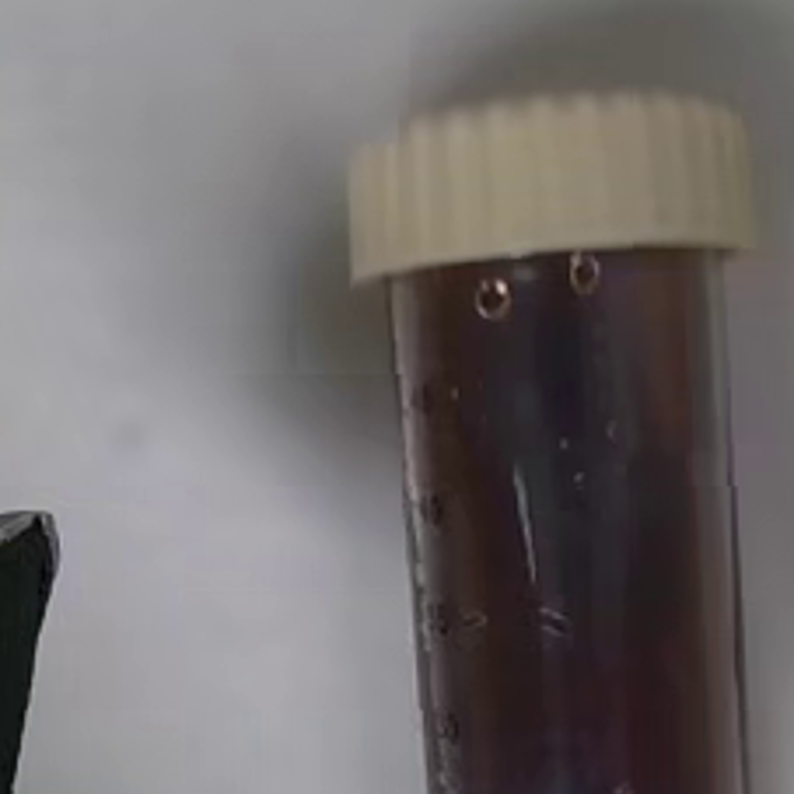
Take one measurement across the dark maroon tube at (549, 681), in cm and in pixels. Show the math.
Actual span ≈ 2.8 cm
Opposite edges: (417, 684), (743, 679)
Span in the image = √((743 - 417)² + (684 - 679)²) = 326 px
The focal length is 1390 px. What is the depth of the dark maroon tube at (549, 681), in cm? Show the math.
Depth = focal length × actual span / span in the image = 1390 × 2.8 / 326 = 11.9 cm
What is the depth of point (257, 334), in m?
0.14
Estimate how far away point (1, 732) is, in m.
0.09
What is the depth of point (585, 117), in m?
0.11
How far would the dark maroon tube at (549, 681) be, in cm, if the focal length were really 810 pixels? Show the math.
Depth = focal length × actual span / span in the image = 810 × 2.8 / 326 = 7.0 cm
